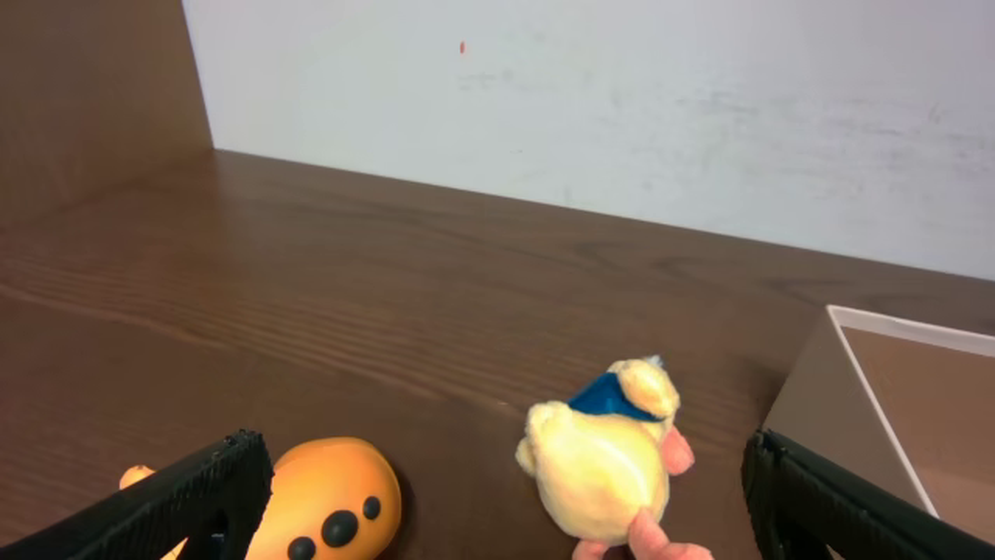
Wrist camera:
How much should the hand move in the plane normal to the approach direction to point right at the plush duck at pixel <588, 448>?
Right: 0.041m and down: 0.102m.
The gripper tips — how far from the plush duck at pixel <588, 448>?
~0.153m.
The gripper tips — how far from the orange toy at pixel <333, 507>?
~0.133m.
